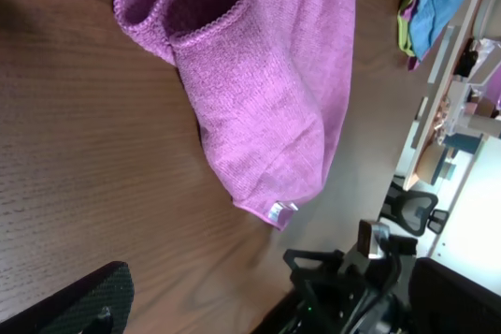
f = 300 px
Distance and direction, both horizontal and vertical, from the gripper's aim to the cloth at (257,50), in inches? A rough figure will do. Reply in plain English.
0 inches left and 2 inches up to line up with the cloth at (257,50).
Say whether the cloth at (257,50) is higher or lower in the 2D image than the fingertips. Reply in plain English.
In the 2D image, the cloth at (257,50) appears higher than the fingertips.
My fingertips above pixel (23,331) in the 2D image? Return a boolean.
True.
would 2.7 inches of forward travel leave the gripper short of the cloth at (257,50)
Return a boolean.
true
